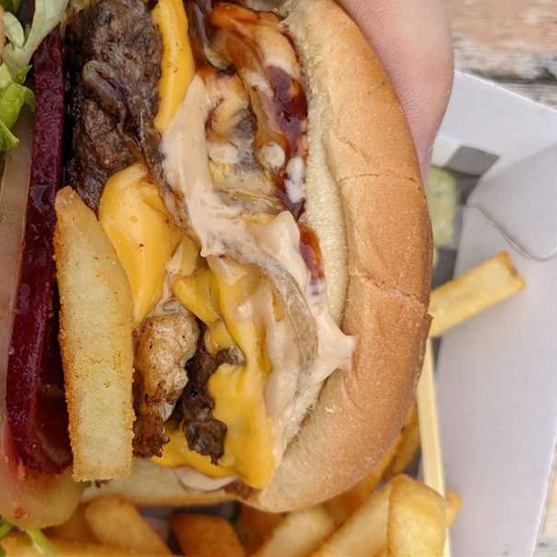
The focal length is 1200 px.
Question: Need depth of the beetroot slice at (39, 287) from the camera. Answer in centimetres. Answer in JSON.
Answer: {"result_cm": 23.9}

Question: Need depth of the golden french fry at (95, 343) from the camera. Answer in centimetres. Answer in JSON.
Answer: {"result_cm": 23.1}

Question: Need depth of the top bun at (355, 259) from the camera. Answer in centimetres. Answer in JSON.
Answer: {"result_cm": 24.0}

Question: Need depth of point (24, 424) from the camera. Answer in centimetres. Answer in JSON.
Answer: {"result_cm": 24.2}

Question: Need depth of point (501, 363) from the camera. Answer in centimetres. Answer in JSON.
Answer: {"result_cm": 31.4}

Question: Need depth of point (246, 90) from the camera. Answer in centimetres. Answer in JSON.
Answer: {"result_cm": 25.2}

